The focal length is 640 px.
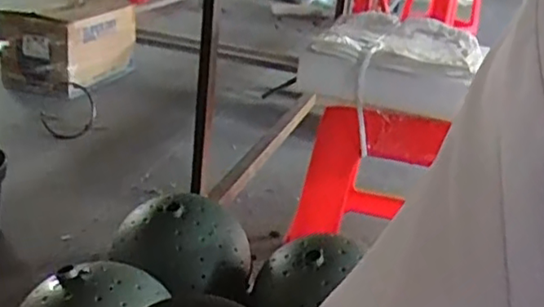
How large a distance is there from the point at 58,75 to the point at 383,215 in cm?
130.3

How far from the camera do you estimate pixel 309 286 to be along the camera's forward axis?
0.812 metres

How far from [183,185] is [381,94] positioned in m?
1.143

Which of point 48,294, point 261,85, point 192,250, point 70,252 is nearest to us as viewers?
point 48,294

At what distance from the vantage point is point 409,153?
1029 mm

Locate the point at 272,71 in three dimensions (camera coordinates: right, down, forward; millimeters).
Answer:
(3, -305, 2396)

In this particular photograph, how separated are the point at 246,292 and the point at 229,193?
1.872ft

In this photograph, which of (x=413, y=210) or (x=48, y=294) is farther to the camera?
(x=48, y=294)

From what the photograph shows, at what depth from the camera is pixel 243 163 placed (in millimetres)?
1563

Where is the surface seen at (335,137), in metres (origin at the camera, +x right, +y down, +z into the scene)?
(0.104, -0.026, 1.049)

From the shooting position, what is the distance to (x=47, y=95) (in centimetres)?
220.3

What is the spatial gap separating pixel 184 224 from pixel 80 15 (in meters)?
1.464

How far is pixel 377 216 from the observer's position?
1.454 metres

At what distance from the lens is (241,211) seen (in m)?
1.594

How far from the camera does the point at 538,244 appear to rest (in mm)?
264

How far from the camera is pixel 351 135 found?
1.059 m

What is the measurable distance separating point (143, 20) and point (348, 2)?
2.837 feet

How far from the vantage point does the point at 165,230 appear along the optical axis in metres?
0.897

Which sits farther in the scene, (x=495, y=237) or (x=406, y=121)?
(x=406, y=121)

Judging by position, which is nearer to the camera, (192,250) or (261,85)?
(192,250)

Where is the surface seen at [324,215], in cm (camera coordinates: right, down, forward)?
(8.9, 10.6, 109.6)

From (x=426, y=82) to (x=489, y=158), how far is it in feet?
2.208

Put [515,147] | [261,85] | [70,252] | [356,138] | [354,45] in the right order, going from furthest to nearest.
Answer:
[261,85] > [70,252] > [356,138] > [354,45] > [515,147]
